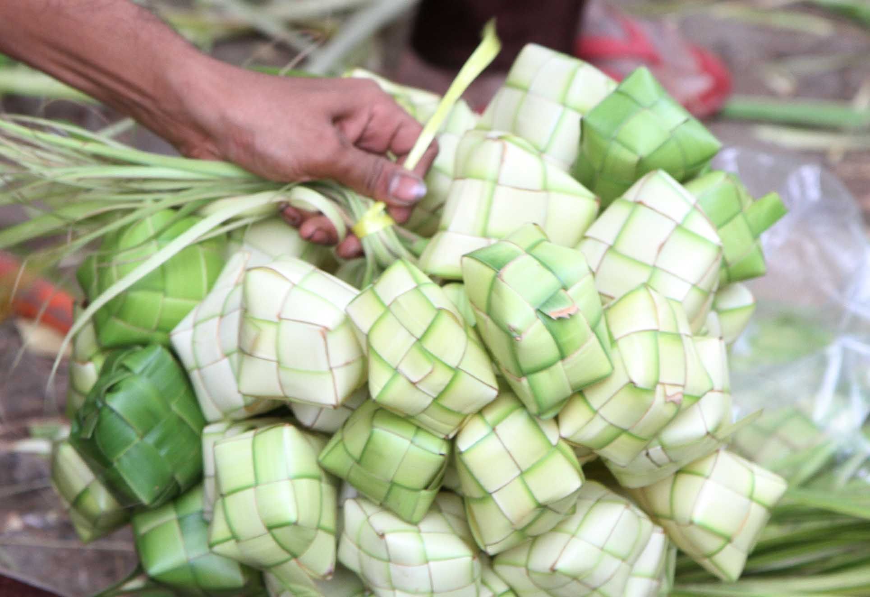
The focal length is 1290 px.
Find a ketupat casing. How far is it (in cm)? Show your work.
Position in the image: (539, 317)
Opposite edges: (505, 238), (570, 395)
Size in the image = sqrt((570 - 505)^2 + (395 - 238)^2) = 170 px
Real size ≈ 7.9 cm
Depth = focal length * real size / size in the image = 1290 * 7.9 / 170 = 59.9 cm
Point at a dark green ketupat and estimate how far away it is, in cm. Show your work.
Position in the image: (141, 426)
Opposite edges: (134, 348), (149, 506)
Size in the image = sqrt((149 - 134)^2 + (506 - 348)^2) = 159 px
Real size ≈ 8.4 cm
Depth = focal length * real size / size in the image = 1290 * 8.4 / 159 = 68.2 cm
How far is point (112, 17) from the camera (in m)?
0.72
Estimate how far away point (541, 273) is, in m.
0.60
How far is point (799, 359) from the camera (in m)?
0.86
